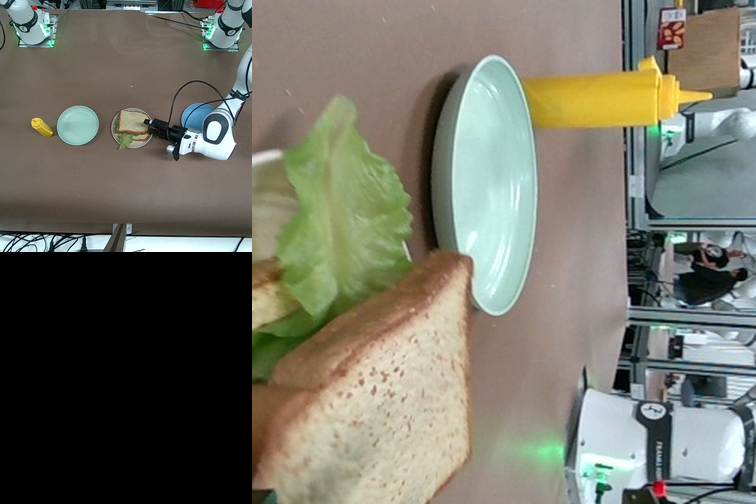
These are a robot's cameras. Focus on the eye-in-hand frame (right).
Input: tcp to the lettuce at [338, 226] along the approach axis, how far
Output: Roughly 7.7 centimeters.
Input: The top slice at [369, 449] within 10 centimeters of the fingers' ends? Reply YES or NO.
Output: YES.
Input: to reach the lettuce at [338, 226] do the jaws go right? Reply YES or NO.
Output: NO.
